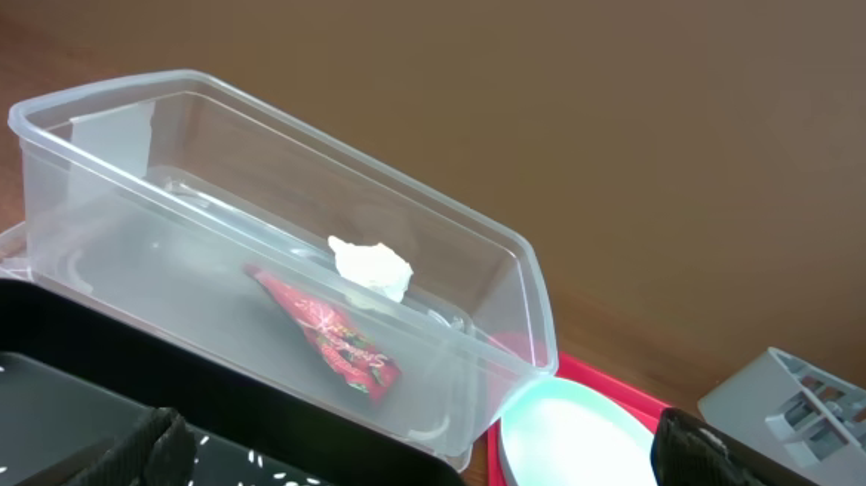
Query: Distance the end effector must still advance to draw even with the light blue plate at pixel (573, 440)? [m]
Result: 0.21 meters.
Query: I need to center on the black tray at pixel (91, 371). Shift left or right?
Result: Left.
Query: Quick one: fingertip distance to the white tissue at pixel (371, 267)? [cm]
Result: 29 centimeters.
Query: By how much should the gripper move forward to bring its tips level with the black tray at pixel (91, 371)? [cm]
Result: 12 centimeters.
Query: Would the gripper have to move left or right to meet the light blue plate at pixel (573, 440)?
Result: Right.
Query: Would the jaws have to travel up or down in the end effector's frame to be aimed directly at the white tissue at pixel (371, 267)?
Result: Down.
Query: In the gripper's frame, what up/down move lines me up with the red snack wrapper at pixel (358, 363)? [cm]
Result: Down: 10 centimeters.
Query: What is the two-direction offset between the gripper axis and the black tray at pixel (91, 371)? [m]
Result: Left: 0.17 meters and down: 0.09 meters.
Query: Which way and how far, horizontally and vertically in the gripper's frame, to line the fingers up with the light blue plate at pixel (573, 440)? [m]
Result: Right: 0.12 meters and down: 0.22 meters.
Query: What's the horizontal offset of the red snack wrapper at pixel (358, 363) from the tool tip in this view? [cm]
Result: Left: 4 centimeters.
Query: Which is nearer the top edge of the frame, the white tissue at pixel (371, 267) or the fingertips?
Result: The white tissue at pixel (371, 267).
